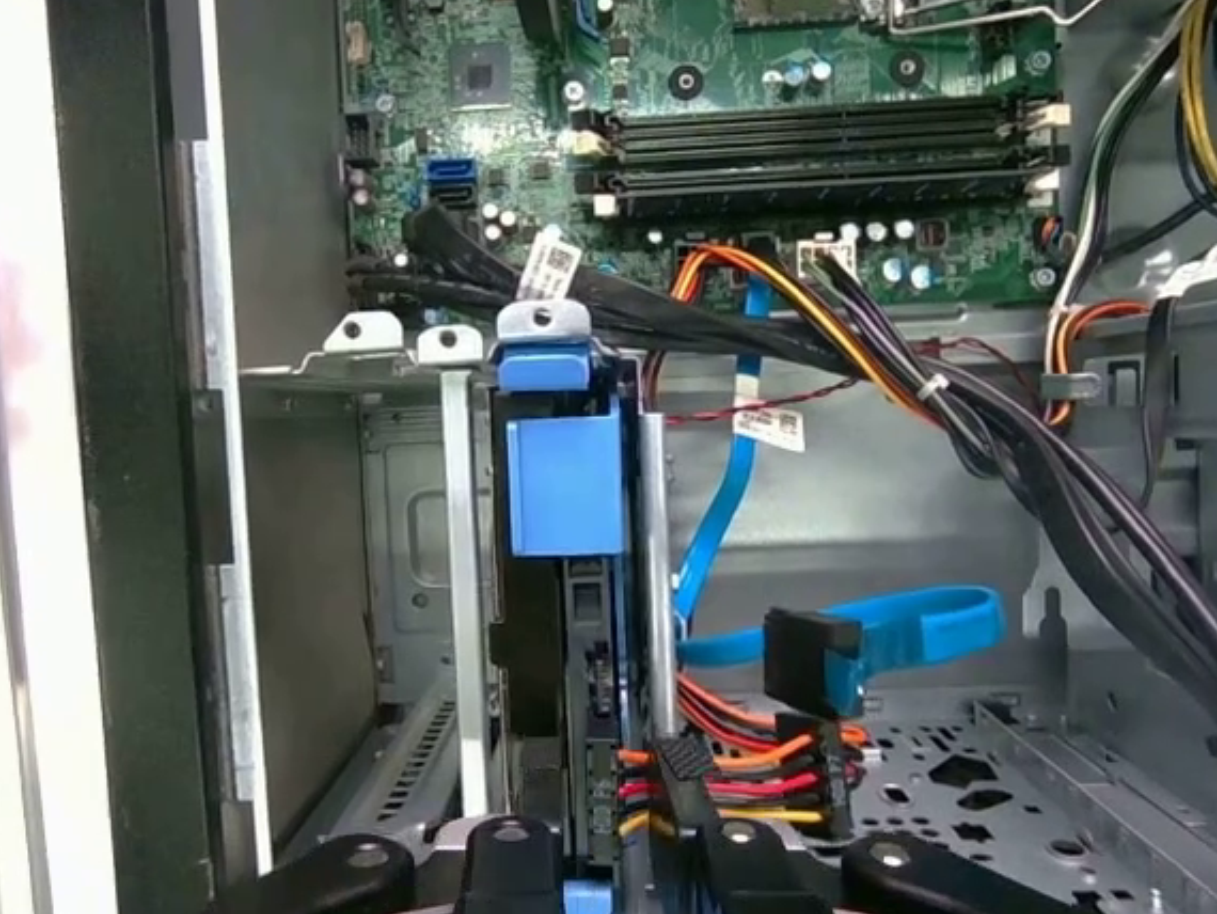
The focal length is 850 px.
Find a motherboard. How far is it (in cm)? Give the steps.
Location: (647, 95)
Endpoints: (346, 116), (1047, 116)
Apparent size = 1047 - 346 = 701 px
Real size ≈ 23.1 cm
Depth = focal length × real size / apparent size = 850 × 23.1 / 701 = 28.0 cm
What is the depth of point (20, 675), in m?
0.338
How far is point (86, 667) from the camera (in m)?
0.335
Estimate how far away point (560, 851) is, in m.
0.111
